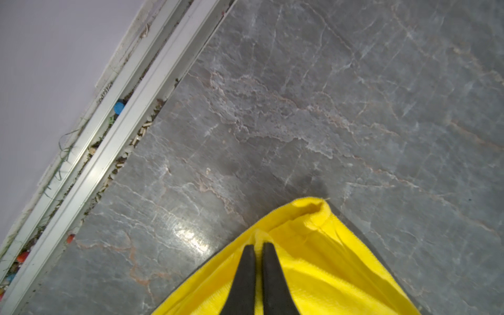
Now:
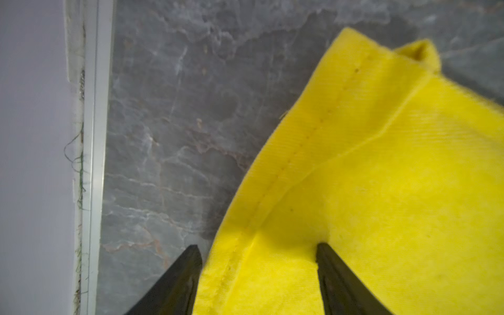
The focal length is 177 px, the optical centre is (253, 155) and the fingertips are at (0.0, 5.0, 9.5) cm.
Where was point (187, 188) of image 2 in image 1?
[179, 212]
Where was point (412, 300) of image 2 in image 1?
out of view
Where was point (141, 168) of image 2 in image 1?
[148, 187]
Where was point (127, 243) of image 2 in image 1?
[102, 244]
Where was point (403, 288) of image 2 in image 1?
out of view
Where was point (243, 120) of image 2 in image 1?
[238, 180]
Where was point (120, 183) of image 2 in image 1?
[123, 192]
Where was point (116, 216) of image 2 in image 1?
[105, 218]
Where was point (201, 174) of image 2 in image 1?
[195, 206]
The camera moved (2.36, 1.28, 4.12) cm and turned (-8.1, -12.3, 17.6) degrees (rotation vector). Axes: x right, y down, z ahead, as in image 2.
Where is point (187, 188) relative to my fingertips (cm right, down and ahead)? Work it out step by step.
Match in image 1: (179, 212)
Lens distortion: small
Without the rotation = (179, 212) rotated by (8.1, 12.3, -17.6) degrees = (237, 196)
Parallax in x = 237 − 187 = 50 px
Pixels from centre = 237 − 253 = -16 px
Depth = (focal length × move right − pixels from centre × move ahead) / parallax = (177 × 2.36 − (-16) × 4.12) / 50 = (417.72 − (-65.92)) / 50 = 483.64 / 50 = 9.7 cm
Right of the camera = (x − centre x) × depth / focal length = (187 − 253) × 9.7 / 177 = -3.6 cm
Down from the camera = (y − centre y) × depth / focal length = (188 − 155) × 9.7 / 177 = 1.8 cm
Offset = (right, down, depth) − fingertips = (-3.6, 1.8, 9.7) − (0.0, 5.0, 9.5) = (-3.6, -3.2, 0.2) cm
Between the fingers? no
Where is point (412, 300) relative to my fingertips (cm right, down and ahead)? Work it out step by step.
Match in image 1: out of view, so can't triangulate
Depth ≈ 9.5 cm
Right of the camera ≈ 8.5 cm
Down from the camera ≈ 7.3 cm
Offset = (right, down, depth) − fingertips = (8.5, 7.3, 9.5) − (0.0, 5.0, 9.5) = (8.5, 2.3, 0.0) cm
Between the fingers? no
